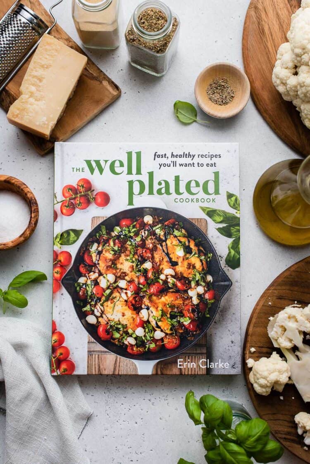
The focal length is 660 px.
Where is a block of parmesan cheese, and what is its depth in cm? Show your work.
Pixel: (46, 86)
Edges: (28, 131), (65, 45)
Size in pixels = √((65 − 28)² + (131 − 45)²) = 94 px
True size ≈ 10.2 cm
Distance from the camera = focal length × true size ÷ size in pixels = 660 × 10.2 ÷ 94 = 71.6 cm
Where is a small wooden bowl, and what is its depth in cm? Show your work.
Pixel: (234, 83)
Edges: (216, 117), (228, 63)
Size in pixels = √((228 − 216)² + (117 − 63)²) = 55 px
True size ≈ 6.2 cm
Distance from the camera = focal length × true size ÷ size in pixels = 660 × 6.2 ÷ 55 = 74.4 cm
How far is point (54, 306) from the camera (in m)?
0.728
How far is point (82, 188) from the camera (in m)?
0.736
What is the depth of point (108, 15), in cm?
70.1
